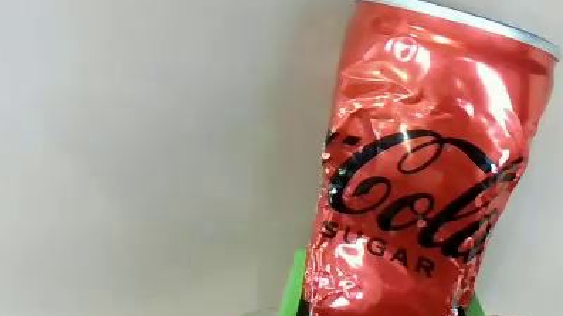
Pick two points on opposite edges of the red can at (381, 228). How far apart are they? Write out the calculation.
Actual span ≈ 4.1 cm
Edges: (318, 213), (483, 253)
Span in pixels = √((483 - 318)² + (253 - 213)²) = 170 px
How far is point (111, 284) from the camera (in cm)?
14.1
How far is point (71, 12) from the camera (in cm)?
12.1
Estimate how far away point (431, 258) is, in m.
0.12
